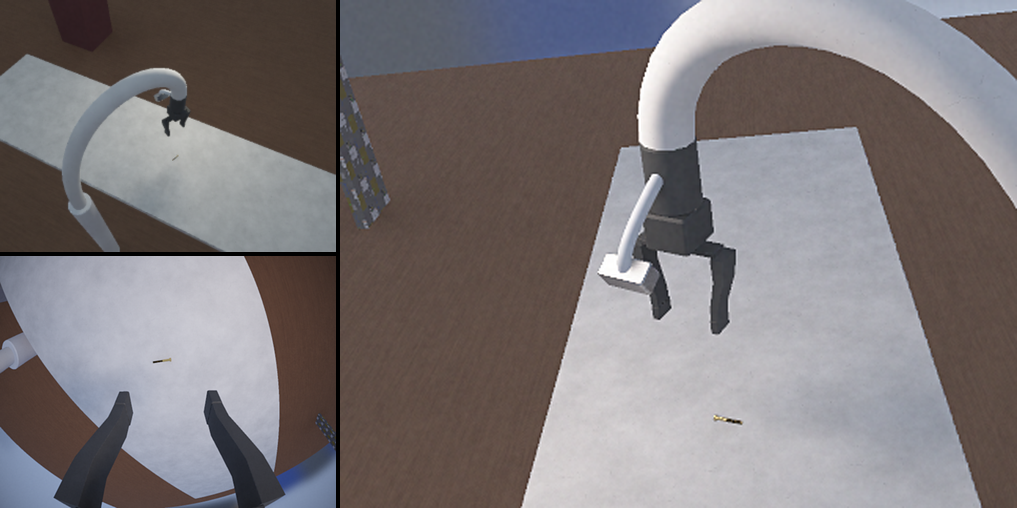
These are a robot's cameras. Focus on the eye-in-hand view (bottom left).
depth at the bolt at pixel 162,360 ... 0.30 m.
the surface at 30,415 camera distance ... 1.67 m.
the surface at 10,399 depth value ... 1.53 m.
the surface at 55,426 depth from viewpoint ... 1.75 m.
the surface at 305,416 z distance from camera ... 1.69 m.
